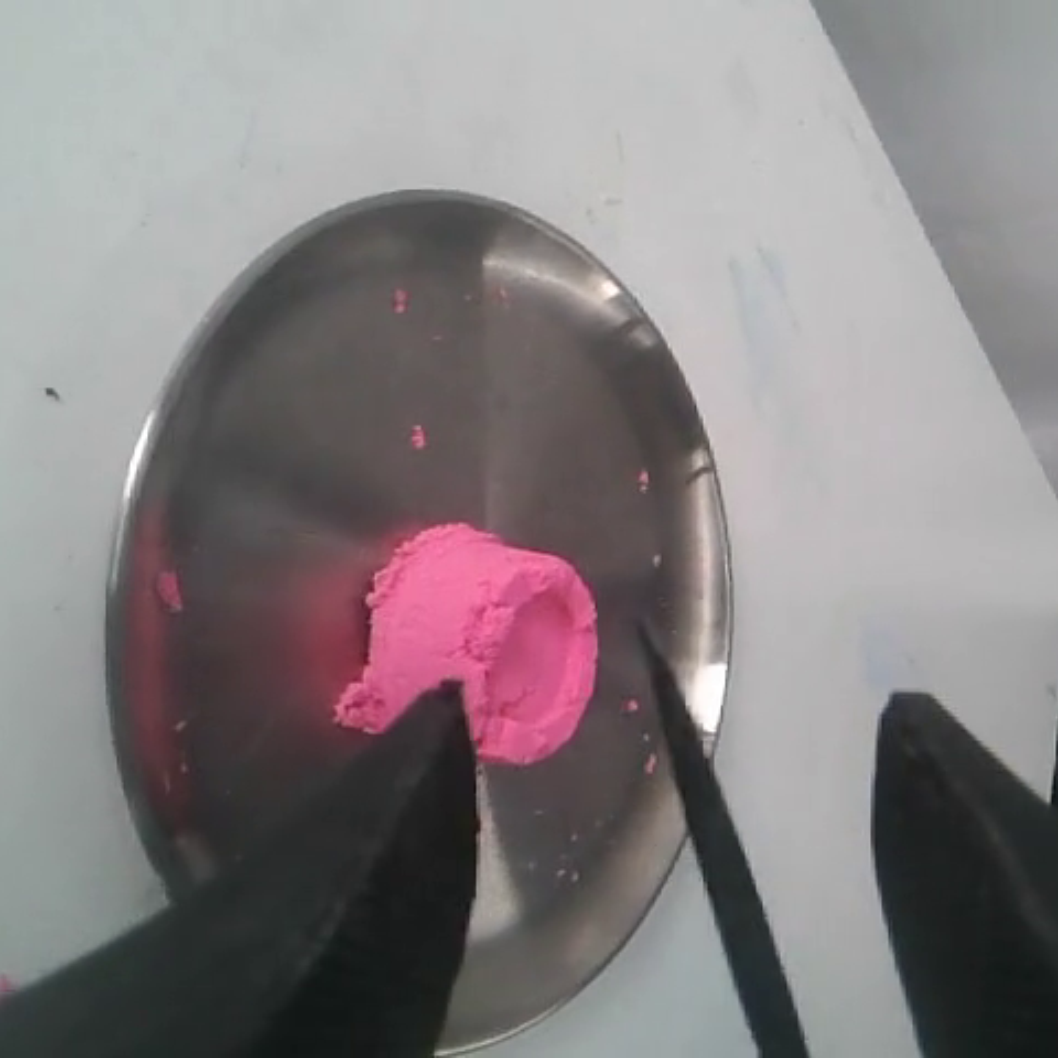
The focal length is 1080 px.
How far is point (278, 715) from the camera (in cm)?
29.1
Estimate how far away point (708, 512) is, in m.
0.458
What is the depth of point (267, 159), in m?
0.308
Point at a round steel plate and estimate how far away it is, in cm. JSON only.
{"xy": [439, 318], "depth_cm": 35.3}
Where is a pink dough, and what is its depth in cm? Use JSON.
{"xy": [479, 611], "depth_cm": 30.4}
